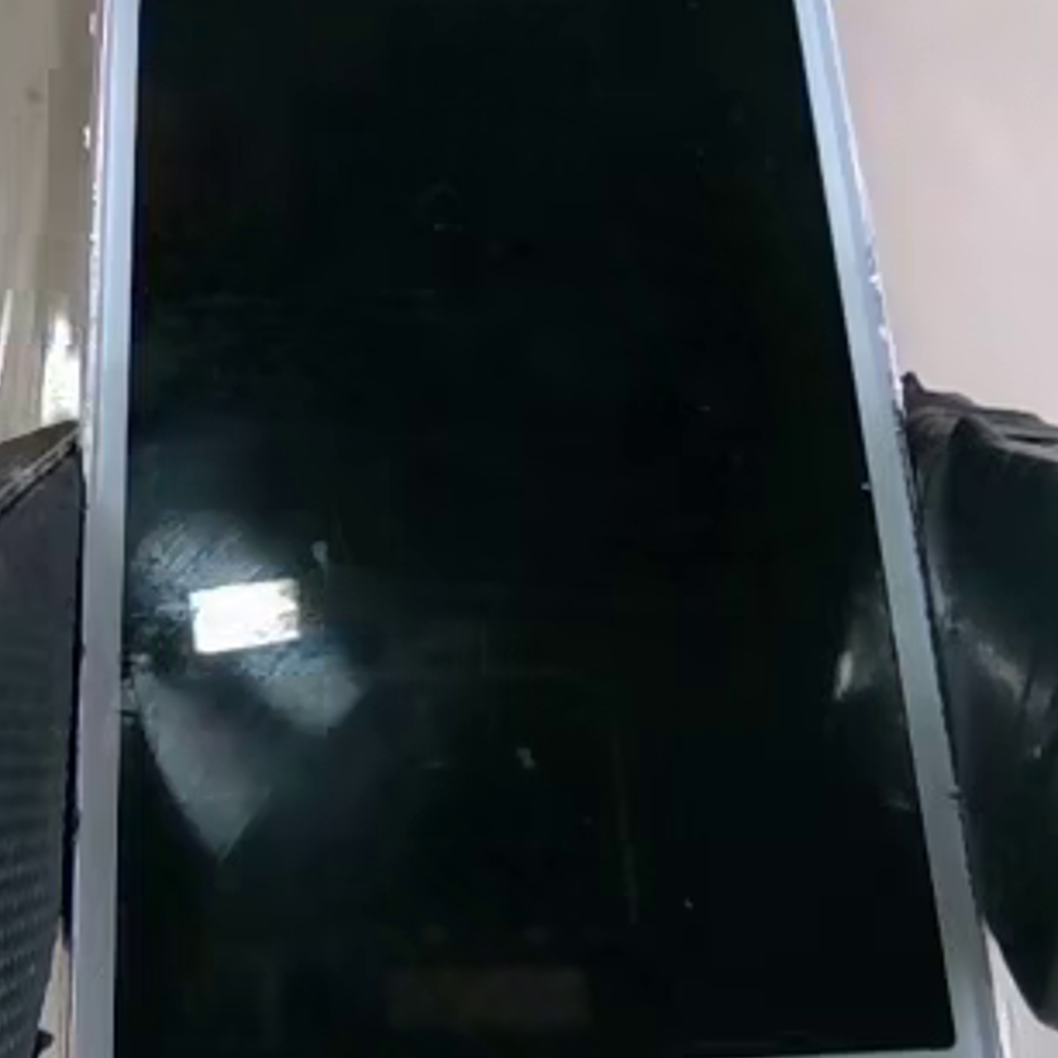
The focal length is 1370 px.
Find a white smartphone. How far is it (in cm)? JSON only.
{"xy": [497, 852], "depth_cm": 8.4}
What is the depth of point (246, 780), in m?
0.085
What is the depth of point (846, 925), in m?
0.081
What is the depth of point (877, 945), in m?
0.081
